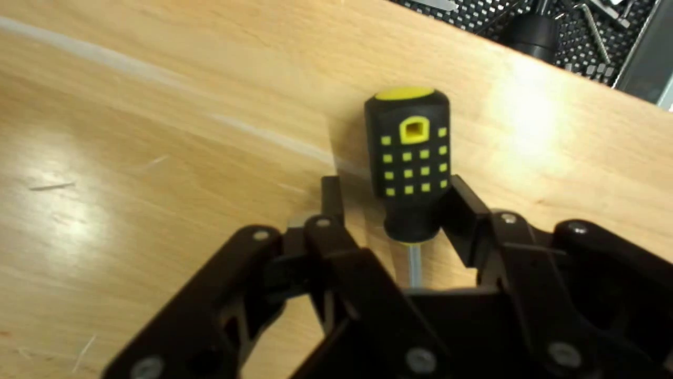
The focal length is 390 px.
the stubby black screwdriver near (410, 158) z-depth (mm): 154
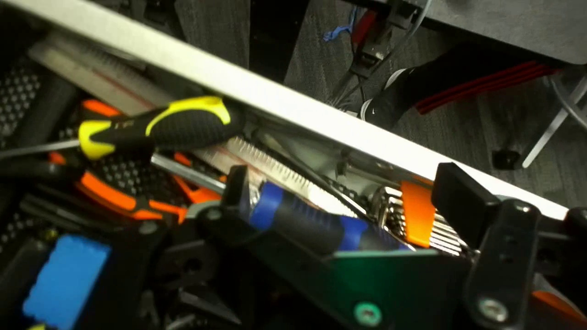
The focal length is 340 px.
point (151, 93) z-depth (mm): 234
